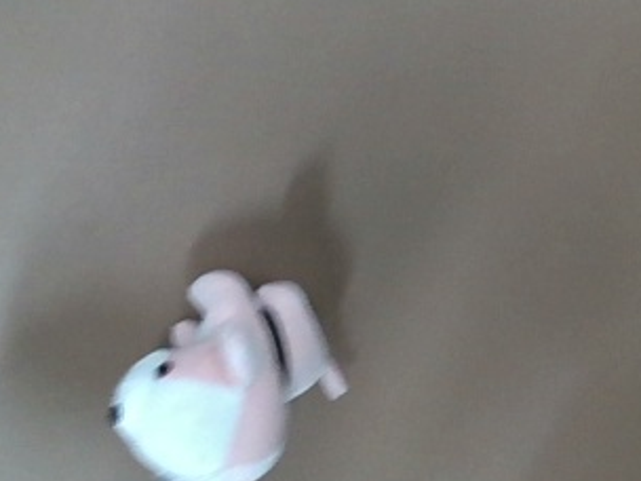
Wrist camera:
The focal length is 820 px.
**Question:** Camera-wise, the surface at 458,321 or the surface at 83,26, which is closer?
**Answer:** surface at 83,26

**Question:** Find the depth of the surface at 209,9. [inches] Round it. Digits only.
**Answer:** 22

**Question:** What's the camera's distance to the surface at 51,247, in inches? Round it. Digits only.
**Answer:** 26

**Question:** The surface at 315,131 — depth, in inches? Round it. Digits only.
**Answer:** 24

